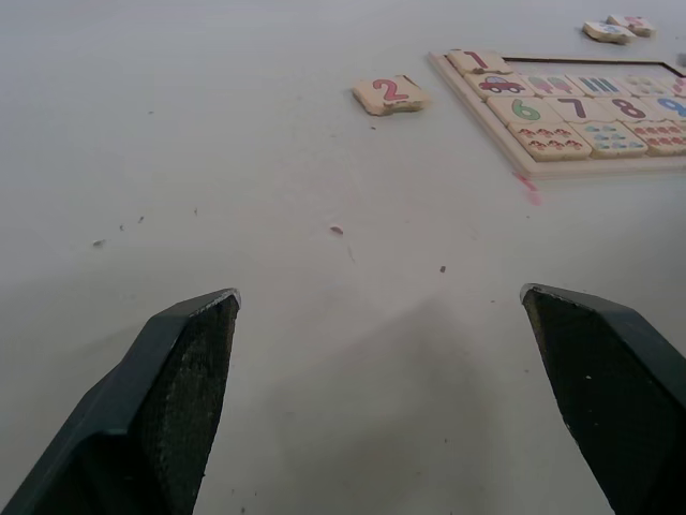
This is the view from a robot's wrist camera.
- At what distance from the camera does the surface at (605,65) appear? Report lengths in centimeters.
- 29.7 cm
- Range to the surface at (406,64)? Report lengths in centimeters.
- 25.0 cm
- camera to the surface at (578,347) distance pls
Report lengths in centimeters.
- 8.0 cm
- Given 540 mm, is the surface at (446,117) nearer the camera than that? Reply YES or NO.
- YES
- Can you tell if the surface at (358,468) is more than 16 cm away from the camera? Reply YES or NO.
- NO
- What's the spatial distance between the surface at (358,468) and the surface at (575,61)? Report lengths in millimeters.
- 313 mm
